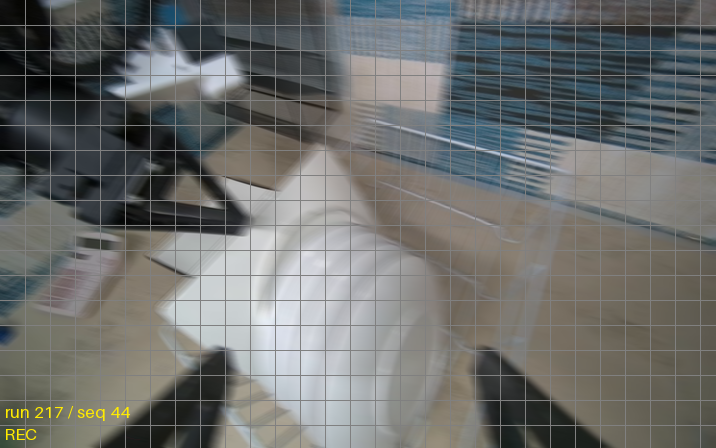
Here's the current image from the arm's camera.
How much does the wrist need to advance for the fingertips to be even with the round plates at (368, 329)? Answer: 0.086 m.
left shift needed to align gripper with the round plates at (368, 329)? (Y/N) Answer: N.
